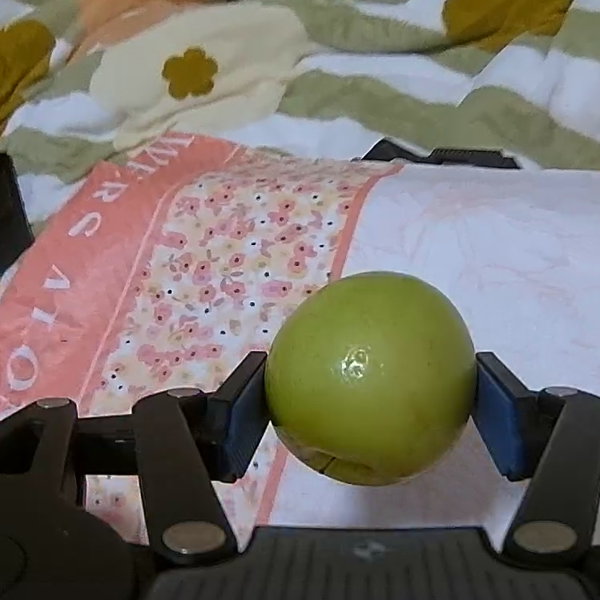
The physical width of the green apple comes out to 4.5 centimetres.
The green apple has a depth from the camera of 11.4 centimetres.
